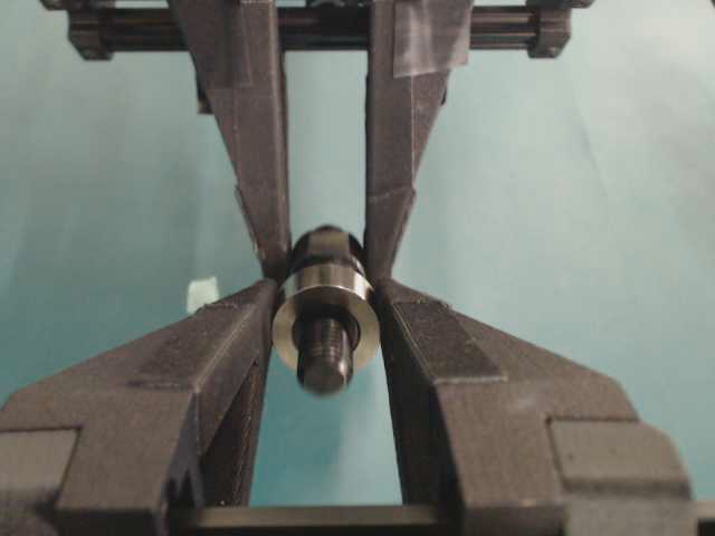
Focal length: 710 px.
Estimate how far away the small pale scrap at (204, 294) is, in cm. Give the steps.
Actual size ~ 1.3 cm
Endpoints: (186, 298), (219, 291)
Size in the image = sqrt((219 - 186)**2 + (298 - 291)**2) = 34 px
Depth = focal length * actual size / size in the image = 710 * 1.3 / 34 = 27.1 cm
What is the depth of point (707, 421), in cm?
27.7
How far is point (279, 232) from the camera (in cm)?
17.4
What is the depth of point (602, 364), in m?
0.28
